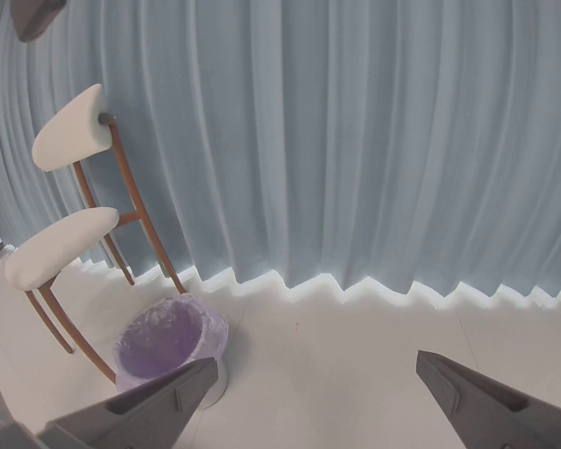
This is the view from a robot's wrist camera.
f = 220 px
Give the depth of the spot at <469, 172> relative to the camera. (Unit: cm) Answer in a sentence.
In this image, the depth of the spot at <469, 172> is roughly 48.6 cm.
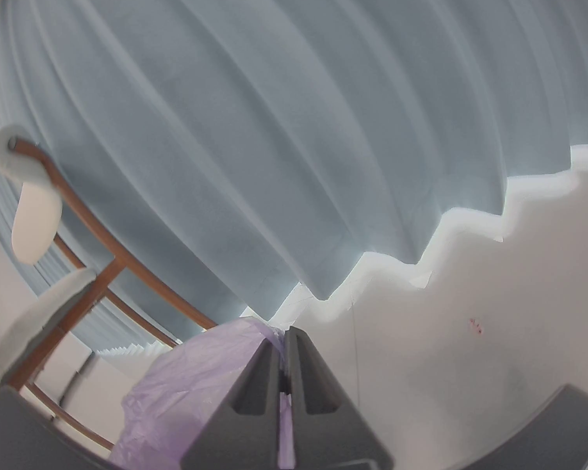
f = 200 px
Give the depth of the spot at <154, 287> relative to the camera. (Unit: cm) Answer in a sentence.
In this image, the depth of the spot at <154, 287> is roughly 37.6 cm.
